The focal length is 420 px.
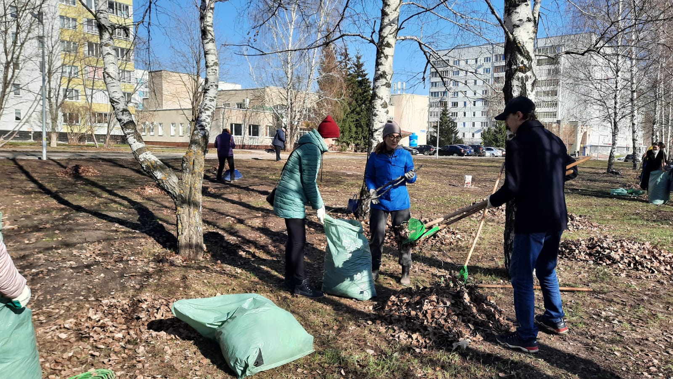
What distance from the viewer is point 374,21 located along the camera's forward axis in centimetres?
790

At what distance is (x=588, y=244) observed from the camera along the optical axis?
6473mm

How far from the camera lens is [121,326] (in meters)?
3.54

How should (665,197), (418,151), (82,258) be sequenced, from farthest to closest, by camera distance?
(418,151)
(665,197)
(82,258)

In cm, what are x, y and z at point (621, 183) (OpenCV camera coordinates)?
(1222, -24, 1795)

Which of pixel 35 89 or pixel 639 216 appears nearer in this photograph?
pixel 639 216

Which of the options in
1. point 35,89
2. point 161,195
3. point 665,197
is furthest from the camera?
point 35,89

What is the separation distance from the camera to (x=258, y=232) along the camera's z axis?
7.11 meters

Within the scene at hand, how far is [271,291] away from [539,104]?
46.0 m

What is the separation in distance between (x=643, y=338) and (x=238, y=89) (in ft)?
147

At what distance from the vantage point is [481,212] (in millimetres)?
10391

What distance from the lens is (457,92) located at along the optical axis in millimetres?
9453

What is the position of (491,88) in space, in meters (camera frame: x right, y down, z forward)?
(3.07, -2.00, 8.27)

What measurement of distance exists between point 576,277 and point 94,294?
5628mm

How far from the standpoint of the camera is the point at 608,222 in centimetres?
908

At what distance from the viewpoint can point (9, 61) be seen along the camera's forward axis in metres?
17.8

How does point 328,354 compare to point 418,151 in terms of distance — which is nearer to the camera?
point 328,354

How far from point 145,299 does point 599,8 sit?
6963mm

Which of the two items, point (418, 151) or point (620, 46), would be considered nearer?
point (620, 46)

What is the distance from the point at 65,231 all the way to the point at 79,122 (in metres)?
31.6

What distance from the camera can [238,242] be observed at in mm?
6445

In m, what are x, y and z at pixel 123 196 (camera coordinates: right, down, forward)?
(-4.67, 0.14, 9.16)

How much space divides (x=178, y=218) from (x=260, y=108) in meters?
33.8
